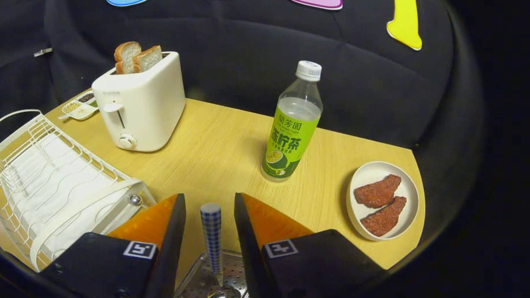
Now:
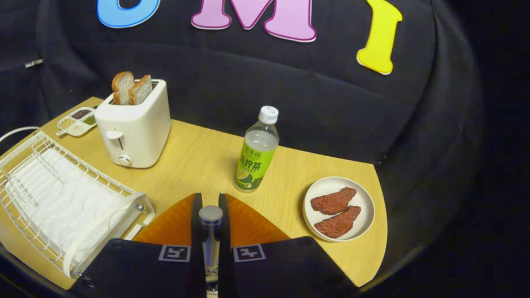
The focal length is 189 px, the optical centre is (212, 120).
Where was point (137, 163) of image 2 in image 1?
[143, 146]
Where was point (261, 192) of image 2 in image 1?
[296, 181]
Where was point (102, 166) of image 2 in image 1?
[103, 152]
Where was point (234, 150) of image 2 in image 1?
[259, 130]
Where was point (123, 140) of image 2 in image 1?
[124, 115]
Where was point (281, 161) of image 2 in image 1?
[317, 143]
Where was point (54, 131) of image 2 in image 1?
[57, 116]
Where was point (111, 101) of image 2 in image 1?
[113, 72]
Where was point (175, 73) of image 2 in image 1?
[190, 48]
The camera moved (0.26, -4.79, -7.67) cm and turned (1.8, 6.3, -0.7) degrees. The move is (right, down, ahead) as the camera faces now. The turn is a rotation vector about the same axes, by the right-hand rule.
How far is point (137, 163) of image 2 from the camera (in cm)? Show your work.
Same point in image 1: (143, 146)
Lens distortion: too large to triangulate
Estimated depth ≈ 38.1 cm
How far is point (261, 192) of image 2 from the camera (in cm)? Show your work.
Same point in image 1: (296, 181)
Lens distortion: too large to triangulate
Estimated depth ≈ 36.2 cm
